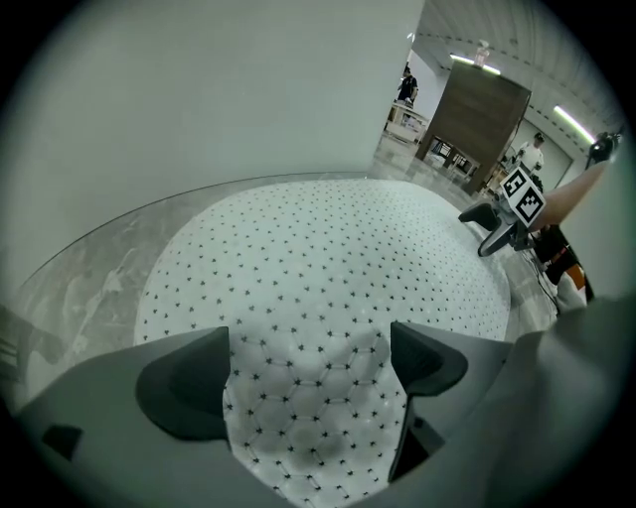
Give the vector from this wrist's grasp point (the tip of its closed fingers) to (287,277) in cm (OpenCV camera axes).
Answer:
(-3.0, -3.4, 1.6)

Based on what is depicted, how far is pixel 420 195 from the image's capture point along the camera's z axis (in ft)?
1.011

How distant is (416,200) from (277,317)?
0.350 meters

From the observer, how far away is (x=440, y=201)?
0.322 meters

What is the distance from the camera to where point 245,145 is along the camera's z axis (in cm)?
17.7

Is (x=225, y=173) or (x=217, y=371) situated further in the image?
(x=225, y=173)

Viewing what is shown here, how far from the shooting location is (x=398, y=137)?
157.4cm

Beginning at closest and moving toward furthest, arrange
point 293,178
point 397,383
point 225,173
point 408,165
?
point 397,383 < point 225,173 < point 293,178 < point 408,165

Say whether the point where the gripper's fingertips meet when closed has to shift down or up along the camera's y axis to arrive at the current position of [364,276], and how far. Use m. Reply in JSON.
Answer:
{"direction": "up", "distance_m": 0.033}

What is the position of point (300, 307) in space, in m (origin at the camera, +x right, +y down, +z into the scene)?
(-0.010, 0.041, 0.112)

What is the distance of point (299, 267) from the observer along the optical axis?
0.134m

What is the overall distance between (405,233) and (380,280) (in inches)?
4.09

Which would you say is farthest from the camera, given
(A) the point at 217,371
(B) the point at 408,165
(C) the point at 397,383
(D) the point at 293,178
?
(B) the point at 408,165

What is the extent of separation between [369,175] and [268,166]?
0.787 ft

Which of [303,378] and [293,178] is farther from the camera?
[293,178]

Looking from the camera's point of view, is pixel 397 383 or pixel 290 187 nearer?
pixel 397 383

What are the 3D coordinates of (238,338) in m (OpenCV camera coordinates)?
(-0.052, 0.059, 0.091)

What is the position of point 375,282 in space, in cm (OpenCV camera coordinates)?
(5.9, 2.6, 13.6)

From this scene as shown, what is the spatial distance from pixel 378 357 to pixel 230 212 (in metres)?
0.208

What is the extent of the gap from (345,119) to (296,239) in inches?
9.46

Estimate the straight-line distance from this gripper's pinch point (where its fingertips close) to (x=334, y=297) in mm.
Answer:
23

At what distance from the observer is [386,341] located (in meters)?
0.113

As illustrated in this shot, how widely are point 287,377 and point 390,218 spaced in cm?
23.1

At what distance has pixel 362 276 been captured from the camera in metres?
0.138

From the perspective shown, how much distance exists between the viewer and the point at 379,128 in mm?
247

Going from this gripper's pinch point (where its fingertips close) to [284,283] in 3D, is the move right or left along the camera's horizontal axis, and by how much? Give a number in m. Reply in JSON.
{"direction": "left", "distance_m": 0.032}

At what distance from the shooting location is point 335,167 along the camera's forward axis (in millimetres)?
283
